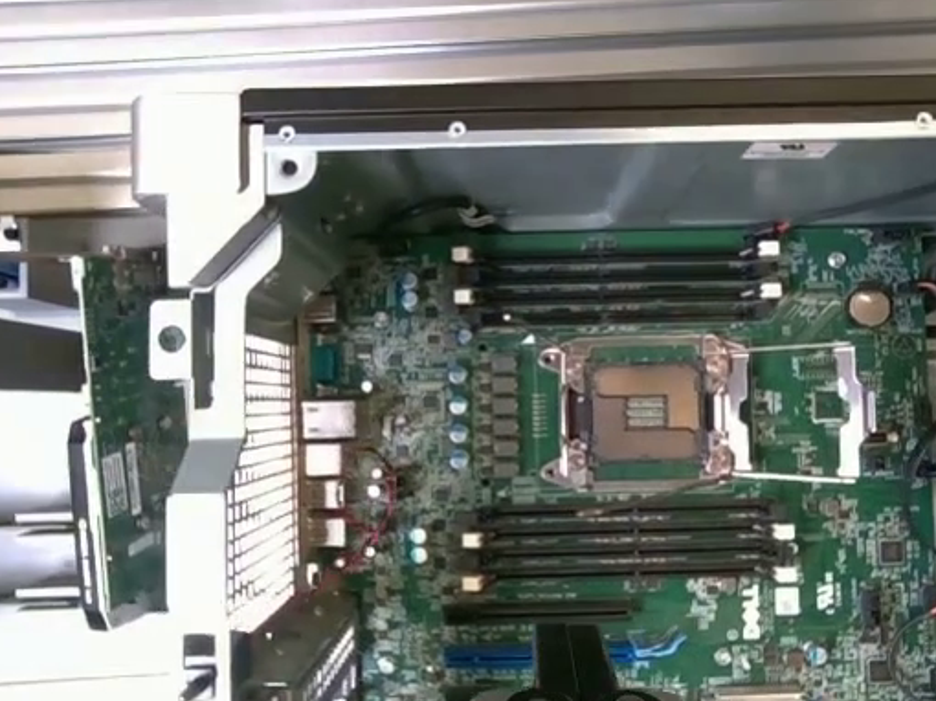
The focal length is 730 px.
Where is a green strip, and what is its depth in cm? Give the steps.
Position in the image: (112, 426)
Edge pixels: (127, 258), (150, 609)
Size in pixels = √((150 − 127)² + (609 − 258)²) = 352 px
Physical size ≈ 15.7 cm
Depth = focal length × physical size / size in pixels = 730 × 15.7 / 352 = 32.6 cm
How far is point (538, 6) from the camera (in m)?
0.38
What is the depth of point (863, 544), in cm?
35.6
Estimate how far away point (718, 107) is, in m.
0.21
